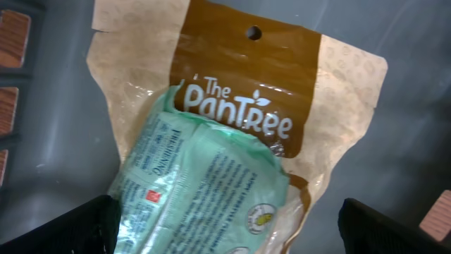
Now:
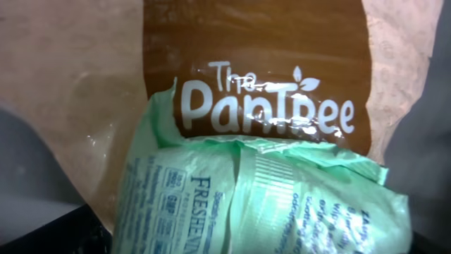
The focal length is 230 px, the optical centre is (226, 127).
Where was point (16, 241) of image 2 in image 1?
on the gripper
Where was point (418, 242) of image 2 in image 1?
on the gripper
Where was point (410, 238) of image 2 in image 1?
on the gripper
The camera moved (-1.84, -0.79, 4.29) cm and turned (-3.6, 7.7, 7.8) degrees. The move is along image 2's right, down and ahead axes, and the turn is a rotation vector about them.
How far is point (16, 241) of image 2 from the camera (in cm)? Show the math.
Match in image 1: it moves with the camera, so can't triangulate
Depth by eye ≈ 5.8 cm
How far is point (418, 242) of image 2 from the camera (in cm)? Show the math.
Match in image 1: it moves with the camera, so can't triangulate
Depth by eye ≈ 6.2 cm
